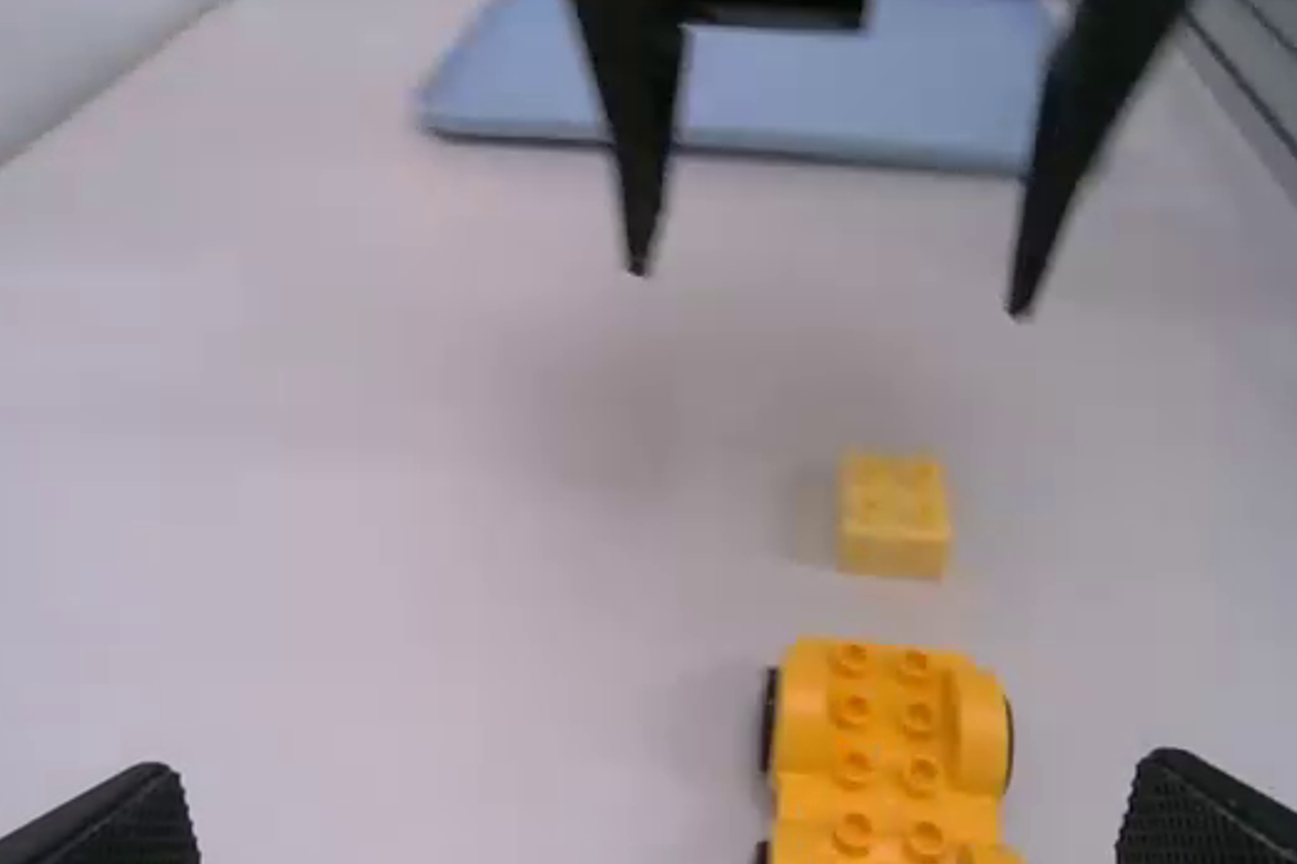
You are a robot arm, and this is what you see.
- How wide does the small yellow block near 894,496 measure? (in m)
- Around 0.033m.
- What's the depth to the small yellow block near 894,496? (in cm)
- Around 30.8cm.
